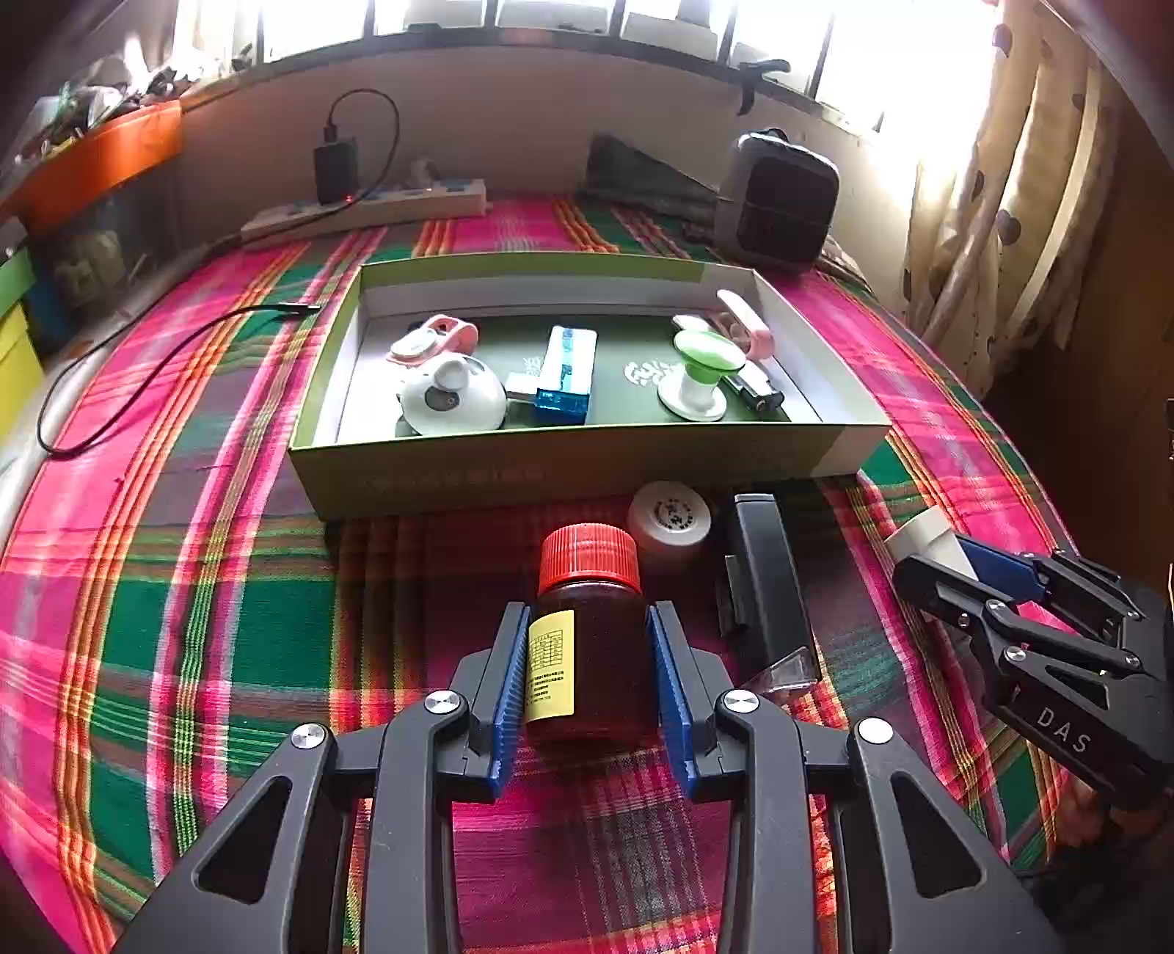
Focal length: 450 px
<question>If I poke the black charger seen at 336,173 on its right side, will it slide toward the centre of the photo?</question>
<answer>no</answer>
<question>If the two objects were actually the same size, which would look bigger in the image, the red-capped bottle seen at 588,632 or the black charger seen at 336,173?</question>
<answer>the red-capped bottle</answer>
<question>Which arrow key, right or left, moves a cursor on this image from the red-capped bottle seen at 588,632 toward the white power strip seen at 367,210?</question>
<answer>left</answer>
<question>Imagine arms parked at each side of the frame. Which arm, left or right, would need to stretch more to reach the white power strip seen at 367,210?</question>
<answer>right</answer>
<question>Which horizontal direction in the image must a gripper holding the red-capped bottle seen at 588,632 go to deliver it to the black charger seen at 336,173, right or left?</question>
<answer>left</answer>
